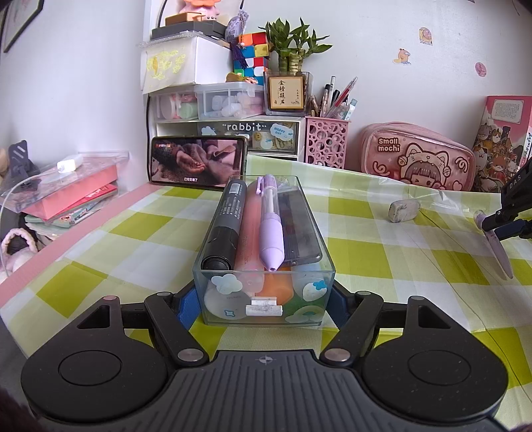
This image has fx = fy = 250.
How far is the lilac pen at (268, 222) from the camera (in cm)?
14.3
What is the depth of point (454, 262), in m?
0.188
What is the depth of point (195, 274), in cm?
11.1
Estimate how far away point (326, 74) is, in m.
0.380
